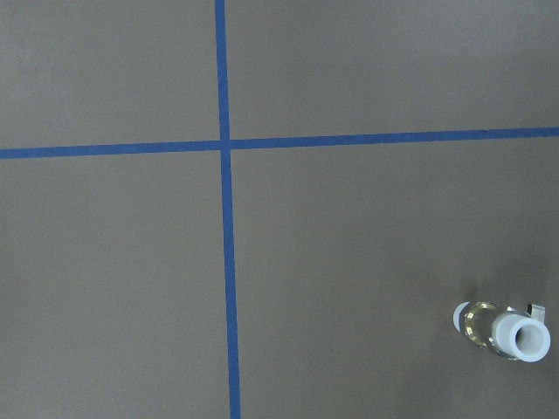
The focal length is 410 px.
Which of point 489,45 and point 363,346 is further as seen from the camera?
point 489,45

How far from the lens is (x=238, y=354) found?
15.70 inches

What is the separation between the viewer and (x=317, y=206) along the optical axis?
412 millimetres

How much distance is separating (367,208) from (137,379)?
283 millimetres

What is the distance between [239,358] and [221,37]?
32.7 cm

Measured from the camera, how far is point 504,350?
1.053ft

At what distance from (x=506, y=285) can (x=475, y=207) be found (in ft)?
0.276

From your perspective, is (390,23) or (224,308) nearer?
(224,308)

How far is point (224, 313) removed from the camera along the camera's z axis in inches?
15.80

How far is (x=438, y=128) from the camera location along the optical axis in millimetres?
421

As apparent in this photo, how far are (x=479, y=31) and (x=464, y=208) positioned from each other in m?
0.190

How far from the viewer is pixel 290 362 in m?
0.399

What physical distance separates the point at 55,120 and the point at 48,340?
22.0cm

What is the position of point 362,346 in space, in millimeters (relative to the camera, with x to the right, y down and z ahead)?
(83, 134, 402)

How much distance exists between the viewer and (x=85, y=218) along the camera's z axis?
404 mm

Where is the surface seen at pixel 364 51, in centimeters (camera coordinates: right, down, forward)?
(8.9, -16.8, 42.5)

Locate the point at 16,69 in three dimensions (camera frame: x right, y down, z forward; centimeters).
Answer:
(-27.0, -14.6, 41.4)

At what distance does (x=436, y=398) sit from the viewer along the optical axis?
40.1 centimetres

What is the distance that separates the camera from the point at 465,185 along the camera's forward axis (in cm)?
41.7

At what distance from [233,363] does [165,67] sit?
0.307 metres
